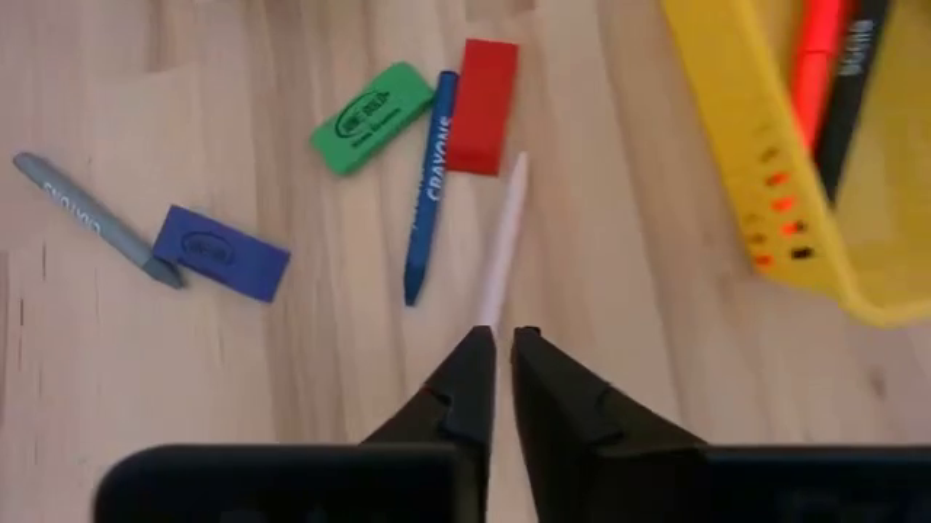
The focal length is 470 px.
**Suppose the image were accidentally flipped horizontally. Would the green block eraser @ x=371, y=116 then show up to the right or left of the orange pen @ x=816, y=58?**
right

**If a marble started at the grey crayon @ x=88, y=215 and rolled straight toward the left edge of the photo, would it cross the photo's centre line?**
no

**With the photo rotated by one half turn, is the grey crayon @ x=88, y=215 to the left or right of the orange pen @ x=816, y=58?**
right

**After a horizontal flip of the picture, which one should I tell a viewer is the rightmost, the black pen @ x=848, y=73 or the red block eraser @ x=482, y=105?**
the red block eraser

**If the picture were gradually cropped from its right side, which of the blue crayon @ x=428, y=186 or the dark blue block eraser @ x=221, y=252 would survive longer?**
the dark blue block eraser

**Assuming grippers parked at each side edge of the image and the closer one picks things up, will the right gripper pick up the black pen @ x=848, y=73?**
yes

